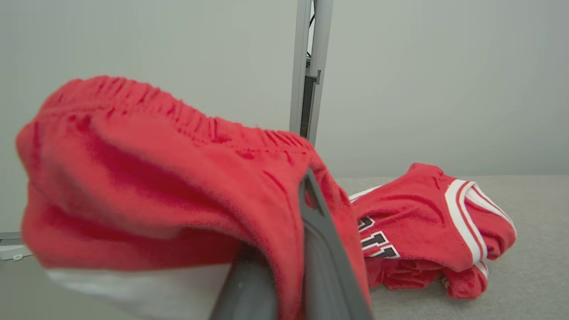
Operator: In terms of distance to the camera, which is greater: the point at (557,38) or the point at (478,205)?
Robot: The point at (557,38)
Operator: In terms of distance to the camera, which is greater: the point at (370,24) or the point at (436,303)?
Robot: The point at (370,24)
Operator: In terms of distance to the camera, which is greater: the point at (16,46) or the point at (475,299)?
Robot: The point at (16,46)
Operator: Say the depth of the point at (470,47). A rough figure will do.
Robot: 686 millimeters
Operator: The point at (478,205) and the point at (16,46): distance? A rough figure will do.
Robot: 814 millimeters
